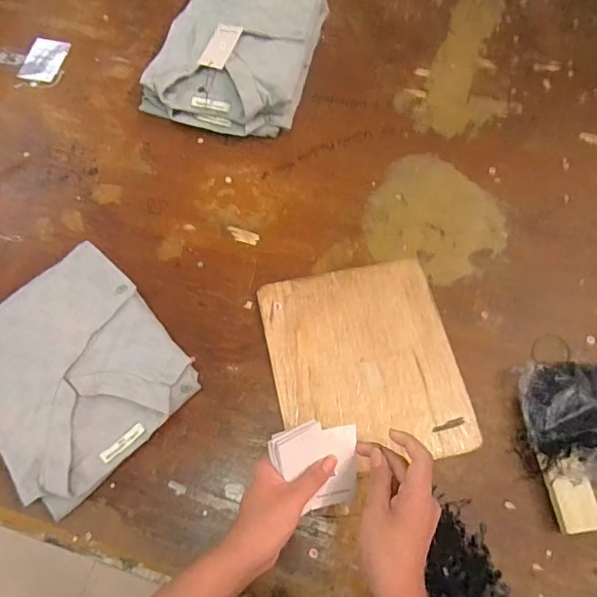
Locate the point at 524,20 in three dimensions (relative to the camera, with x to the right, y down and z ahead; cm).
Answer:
(41.3, -51.0, 88.7)

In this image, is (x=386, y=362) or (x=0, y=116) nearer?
(x=386, y=362)

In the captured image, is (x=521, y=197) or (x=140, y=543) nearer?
(x=140, y=543)

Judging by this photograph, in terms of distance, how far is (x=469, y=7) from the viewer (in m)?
0.89

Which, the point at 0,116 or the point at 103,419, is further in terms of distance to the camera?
the point at 0,116

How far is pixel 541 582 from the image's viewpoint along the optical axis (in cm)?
53.5

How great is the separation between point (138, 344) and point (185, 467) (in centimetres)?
17.5

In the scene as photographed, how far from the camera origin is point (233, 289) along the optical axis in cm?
68.7

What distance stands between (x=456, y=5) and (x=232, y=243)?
626 millimetres

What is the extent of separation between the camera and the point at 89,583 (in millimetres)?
1142

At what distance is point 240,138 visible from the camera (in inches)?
30.98

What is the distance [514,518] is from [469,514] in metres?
0.06

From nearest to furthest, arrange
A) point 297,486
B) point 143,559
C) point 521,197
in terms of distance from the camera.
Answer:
point 297,486 < point 143,559 < point 521,197

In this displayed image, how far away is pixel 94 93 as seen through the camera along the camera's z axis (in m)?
0.84

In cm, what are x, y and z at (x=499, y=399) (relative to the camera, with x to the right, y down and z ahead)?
(27.0, 13.6, 62.1)

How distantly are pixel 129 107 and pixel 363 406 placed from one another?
66.0 centimetres

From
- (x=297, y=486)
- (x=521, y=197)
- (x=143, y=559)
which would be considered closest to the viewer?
(x=297, y=486)

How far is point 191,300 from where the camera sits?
68.0 cm

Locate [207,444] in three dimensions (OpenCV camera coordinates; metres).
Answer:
(-0.123, 0.196, 0.602)

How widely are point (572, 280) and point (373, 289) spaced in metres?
0.29

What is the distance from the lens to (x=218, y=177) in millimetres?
763

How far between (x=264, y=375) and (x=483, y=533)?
33.8 centimetres

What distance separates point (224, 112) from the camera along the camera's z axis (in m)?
0.76
